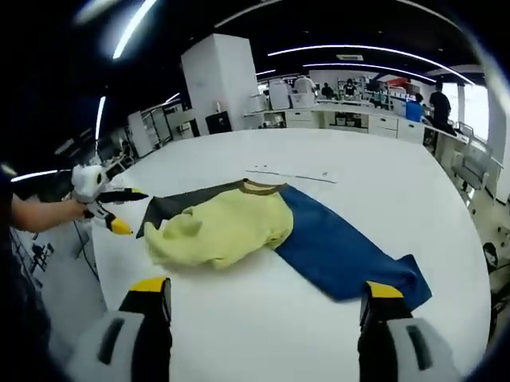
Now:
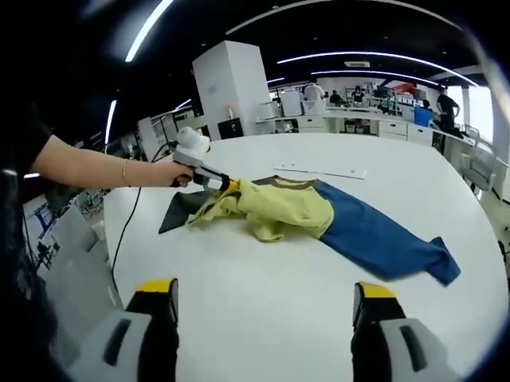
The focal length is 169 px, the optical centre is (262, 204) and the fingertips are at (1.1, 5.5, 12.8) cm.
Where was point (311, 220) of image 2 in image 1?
[269, 231]
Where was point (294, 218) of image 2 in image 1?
[253, 228]
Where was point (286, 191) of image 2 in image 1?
[251, 197]
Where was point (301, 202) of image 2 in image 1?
[263, 210]
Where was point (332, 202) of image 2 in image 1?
[295, 210]
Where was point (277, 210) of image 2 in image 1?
[238, 219]
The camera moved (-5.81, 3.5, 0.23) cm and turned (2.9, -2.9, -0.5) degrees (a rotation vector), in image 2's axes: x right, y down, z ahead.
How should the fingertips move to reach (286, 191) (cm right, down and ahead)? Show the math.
In image 1: (251, 197)
Lens distortion: small
Without the rotation = (251, 197) rotated by (-2.9, 2.9, 0.5) degrees = (260, 206)
Parallax in x = 260 - 286 = -26 px
Pixels from centre = 260 - 262 = -2 px
Depth = (focal length * move right - pixels from centre * move ahead) / parallax = (169 * (-5.81) - (-2) * 0.23) / (-26) = (-981.89 - (-0.46)) / (-26) = -981.43 / (-26) = 37.7 cm
Right of the camera = (x - centre x) * depth / focal length = (286 - 262) * 37.7 / 169 = 5.4 cm
Down from the camera = (y - centre y) * depth / focal length = (191 - 204) * 37.7 / 169 = -2.9 cm
Offset = (right, down, depth) - fingertips = (5.4, -2.9, 37.7) - (1.1, 5.5, 12.8) = (4.3, -8.4, 24.9) cm
Between the fingers? no
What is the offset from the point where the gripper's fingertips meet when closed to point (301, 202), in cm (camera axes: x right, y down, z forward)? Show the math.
In image 1: (263, 210)
Lens distortion: small
Without the rotation = (263, 210) rotated by (-2.9, 2.9, 0.5) degrees = (271, 219)
Parallax in x = 271 - 301 = -30 px
Pixels from centre = 271 - 262 = 9 px
Depth = (focal length * move right - pixels from centre * move ahead) / parallax = (169 * (-5.81) - 9 * 0.23) / (-30) = (-981.89 - 2.07) / (-30) = -983.96 / (-30) = 32.8 cm
Right of the camera = (x - centre x) * depth / focal length = (301 - 262) * 32.8 / 169 = 7.6 cm
Down from the camera = (y - centre y) * depth / focal length = (202 - 204) * 32.8 / 169 = -0.4 cm
Offset = (right, down, depth) - fingertips = (7.6, -0.4, 32.8) - (1.1, 5.5, 12.8) = (6.5, -5.9, 20.0) cm
Between the fingers? no
